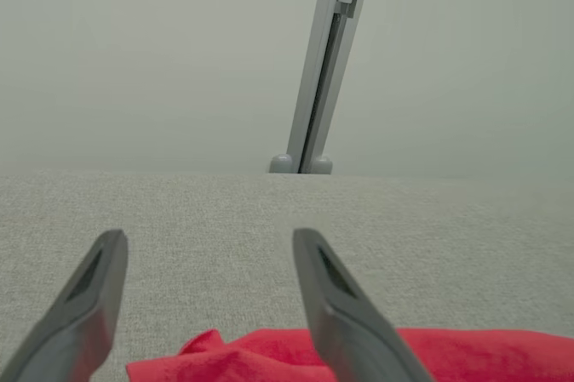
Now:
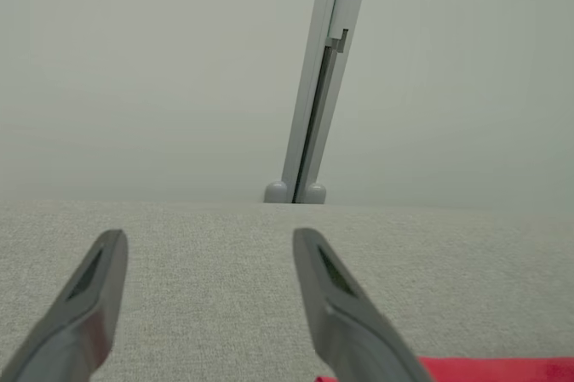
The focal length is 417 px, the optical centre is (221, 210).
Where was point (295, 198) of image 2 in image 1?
[301, 169]
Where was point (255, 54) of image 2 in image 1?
[261, 19]
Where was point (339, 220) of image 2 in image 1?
[349, 190]
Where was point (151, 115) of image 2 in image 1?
[152, 83]
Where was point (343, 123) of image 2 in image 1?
[351, 93]
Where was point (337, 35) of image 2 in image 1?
out of view
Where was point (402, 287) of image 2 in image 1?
[417, 257]
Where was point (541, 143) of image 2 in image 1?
[553, 115]
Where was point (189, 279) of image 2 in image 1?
[196, 248]
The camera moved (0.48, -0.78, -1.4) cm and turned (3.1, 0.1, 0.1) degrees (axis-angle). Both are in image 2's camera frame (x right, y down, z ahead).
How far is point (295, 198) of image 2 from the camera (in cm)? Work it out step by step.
Match in image 1: (301, 169)
Lens distortion: small
With the camera's turn undone = (301, 169) rotated by (-3.1, -0.1, -0.1) degrees = (300, 192)
Disparity in y = 192 - 198 = -6 px, too small to triangulate
Depth ≈ 78.9 cm
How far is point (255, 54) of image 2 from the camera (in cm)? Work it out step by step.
Match in image 1: (261, 19)
Lens distortion: small
With the camera's turn undone = (261, 19) rotated by (-3.1, -0.1, -0.1) degrees = (259, 46)
Disparity in y = 46 - 54 = -8 px, too small to triangulate
Depth ≈ 64.7 cm
